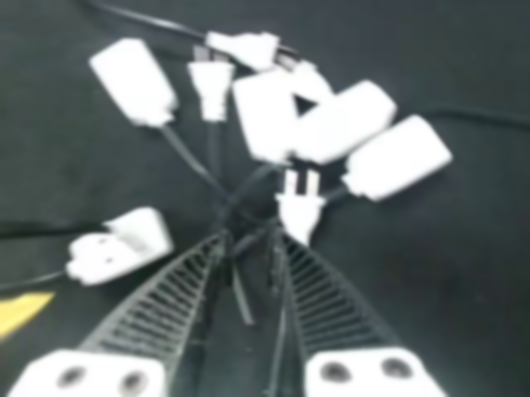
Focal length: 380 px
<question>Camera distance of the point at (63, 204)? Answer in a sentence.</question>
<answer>The range from the camera to the point at (63, 204) is 24.3 cm.</answer>
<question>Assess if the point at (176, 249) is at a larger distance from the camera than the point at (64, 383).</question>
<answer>Yes.</answer>
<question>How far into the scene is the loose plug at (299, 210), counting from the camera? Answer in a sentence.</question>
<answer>The photo places the loose plug at (299, 210) at a depth of 21.3 cm.</answer>
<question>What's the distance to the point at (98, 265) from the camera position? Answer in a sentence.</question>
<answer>The z-distance from the camera to the point at (98, 265) is 21.0 cm.</answer>
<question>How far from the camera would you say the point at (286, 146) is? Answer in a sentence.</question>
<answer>Looking through the camera, the point at (286, 146) is about 22.3 cm away.</answer>
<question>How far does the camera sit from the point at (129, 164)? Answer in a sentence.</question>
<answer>In this image, the depth of the point at (129, 164) is roughly 24.5 cm.</answer>
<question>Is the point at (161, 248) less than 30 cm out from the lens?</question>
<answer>Yes.</answer>
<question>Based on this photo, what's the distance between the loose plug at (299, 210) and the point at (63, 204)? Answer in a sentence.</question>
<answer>A string stretched from the loose plug at (299, 210) to the point at (63, 204) would measure 15.2 cm.</answer>
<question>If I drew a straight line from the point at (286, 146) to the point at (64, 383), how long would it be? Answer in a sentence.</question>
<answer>The estimated distance from the point at (64, 383) to the point at (286, 146) is 17.1 cm.</answer>
